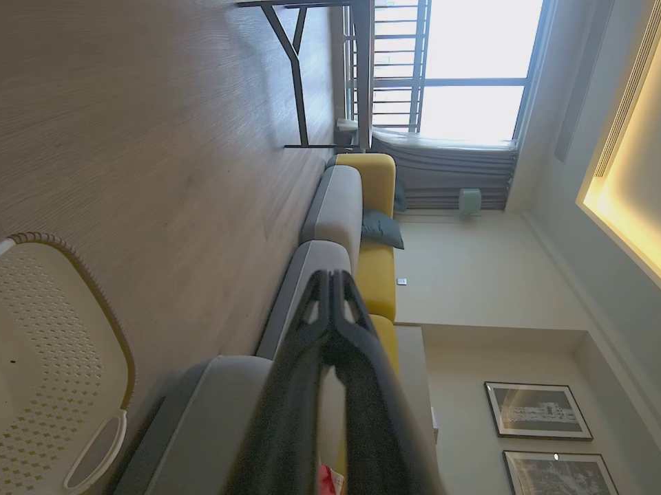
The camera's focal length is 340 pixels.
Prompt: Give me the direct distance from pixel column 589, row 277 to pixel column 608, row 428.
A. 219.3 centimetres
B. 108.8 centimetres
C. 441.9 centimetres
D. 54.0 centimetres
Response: B

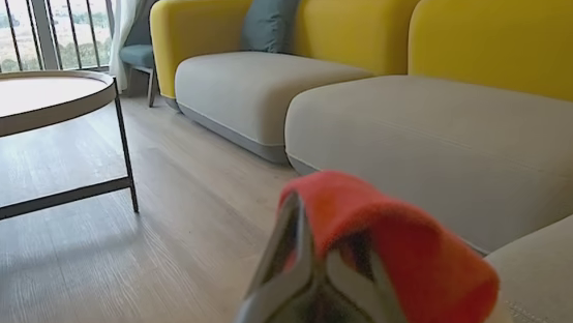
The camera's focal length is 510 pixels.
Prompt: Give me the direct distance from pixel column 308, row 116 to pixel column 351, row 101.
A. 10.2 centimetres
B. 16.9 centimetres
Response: B

